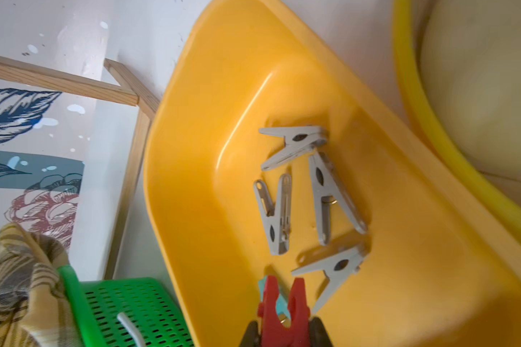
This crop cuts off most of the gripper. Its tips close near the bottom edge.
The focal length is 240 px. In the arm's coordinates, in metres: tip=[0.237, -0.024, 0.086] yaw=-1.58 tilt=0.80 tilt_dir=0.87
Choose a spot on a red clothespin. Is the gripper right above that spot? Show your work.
Red clothespin: pixel (272, 297)
Where the gripper would land: (356, 281)
Gap right in the image ≈ -0.005 m
Gap up in the image ≈ 0.012 m, after correcting for the viewing angle (in raw pixels, the point is below the landing spot)
Image right, in the arm's axes = (cos(yaw), sin(yaw)) = (cos(-1.58), sin(-1.58)) = (-0.009, -1.000)
Image up, in the arm's axes = (-sin(yaw), cos(yaw)) = (1.000, -0.009)
Move = gap right · image right + gap up · image up = -0.005 · (-0.009, -1.000) + 0.012 · (1.000, -0.009) = (0.012, 0.005) m
New position = tip + move = (0.237, -0.024) + (0.012, 0.005) = (0.249, -0.019) m
Length of the move = √(0.012² + 0.005²) = 0.013 m
Lined up (within 0.02 m)? 0.013 < 0.02, so yes
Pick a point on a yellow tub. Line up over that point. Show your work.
Yellow tub: pixel (420, 278)
Where the gripper would land: (356, 281)
Gap right in the image ≈ 0.035 m
Gap up in the image ≈ 0.008 m
Image right, in the arm's axes = (cos(yaw), sin(yaw)) = (cos(-1.58), sin(-1.58)) = (-0.009, -1.000)
Image up, in the arm's axes = (-sin(yaw), cos(yaw)) = (1.000, -0.009)
Move = gap right · image right + gap up · image up = 0.035 · (-0.009, -1.000) + 0.008 · (1.000, -0.009) = (0.008, -0.035) m
New position = tip + move = (0.237, -0.024) + (0.008, -0.035) = (0.245, -0.059) m
Length of the move = √(0.008² + (-0.035)²) = 0.036 m
Lined up already (within 0.02 m)? 0.036 ≥ 0.02, so no
